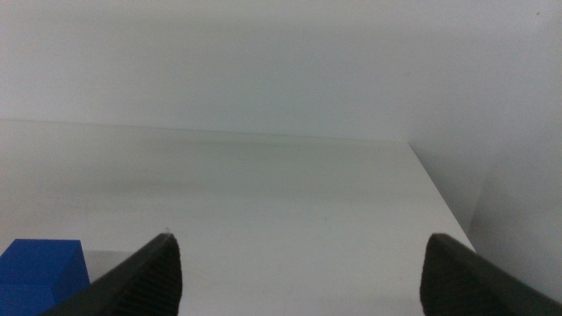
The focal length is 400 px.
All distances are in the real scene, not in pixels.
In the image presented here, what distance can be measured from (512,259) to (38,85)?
77.2cm

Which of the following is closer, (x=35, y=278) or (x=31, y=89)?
(x=35, y=278)

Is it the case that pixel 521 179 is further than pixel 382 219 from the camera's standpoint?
Yes

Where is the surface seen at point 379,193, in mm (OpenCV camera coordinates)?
(135, 43, 513)

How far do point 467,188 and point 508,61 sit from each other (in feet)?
0.723

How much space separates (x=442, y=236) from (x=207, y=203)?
1.235ft

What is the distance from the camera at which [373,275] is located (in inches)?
14.75

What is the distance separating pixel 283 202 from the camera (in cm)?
47.8

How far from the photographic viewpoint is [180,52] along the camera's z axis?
59.1cm

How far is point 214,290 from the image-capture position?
0.345 m

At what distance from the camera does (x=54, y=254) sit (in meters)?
0.296

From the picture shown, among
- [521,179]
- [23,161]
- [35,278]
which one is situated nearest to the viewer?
[35,278]

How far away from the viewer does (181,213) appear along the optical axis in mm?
445

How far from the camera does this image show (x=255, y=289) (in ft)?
1.145

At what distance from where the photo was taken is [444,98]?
0.622 metres

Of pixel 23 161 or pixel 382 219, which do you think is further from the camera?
pixel 23 161

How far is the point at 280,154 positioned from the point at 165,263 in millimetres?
496

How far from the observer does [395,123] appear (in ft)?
2.105

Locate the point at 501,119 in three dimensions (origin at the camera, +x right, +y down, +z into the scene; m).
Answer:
(0.362, -0.064, 0.636)

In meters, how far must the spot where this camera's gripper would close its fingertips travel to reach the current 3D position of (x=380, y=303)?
0.257

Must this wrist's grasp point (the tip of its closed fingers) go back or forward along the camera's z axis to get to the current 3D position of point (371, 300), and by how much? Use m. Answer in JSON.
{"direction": "forward", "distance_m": 0.227}

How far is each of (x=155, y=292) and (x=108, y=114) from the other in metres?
0.602

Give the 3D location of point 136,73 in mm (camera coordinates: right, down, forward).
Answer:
(-211, -132, 608)

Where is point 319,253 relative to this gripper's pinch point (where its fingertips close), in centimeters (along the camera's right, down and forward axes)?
(3.7, 6.1, 27.9)

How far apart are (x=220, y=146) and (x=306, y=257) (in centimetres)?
27.5

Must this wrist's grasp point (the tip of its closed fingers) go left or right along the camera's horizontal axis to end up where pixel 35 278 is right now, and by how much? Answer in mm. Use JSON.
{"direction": "left", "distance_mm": 172}

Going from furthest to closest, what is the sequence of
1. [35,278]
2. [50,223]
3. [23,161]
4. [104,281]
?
[23,161]
[50,223]
[35,278]
[104,281]
